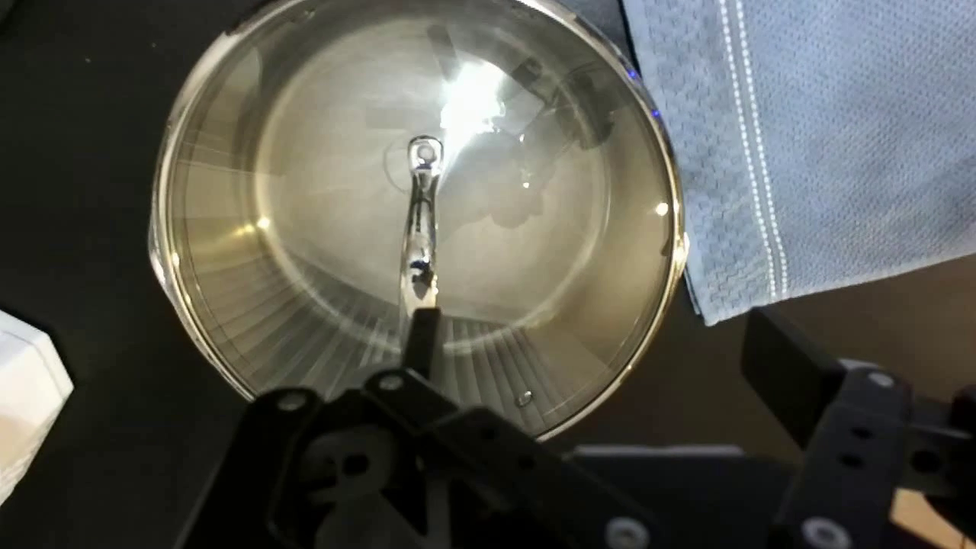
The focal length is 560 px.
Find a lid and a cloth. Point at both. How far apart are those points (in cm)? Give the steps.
Lid: at (344, 77), depth ≈ 34.7 cm
Cloth: at (814, 92), depth ≈ 35.9 cm
Gap across the image ≈ 29.8 cm
Depth gap = 35.9 − 34.7 = 1.2 cm
Straight-line distance = √(gap across the image² + depth gap²) = √(29.8² + 1.2²) = 29.8 cm
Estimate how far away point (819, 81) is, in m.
0.36
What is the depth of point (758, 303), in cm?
41.5
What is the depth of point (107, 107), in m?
0.35
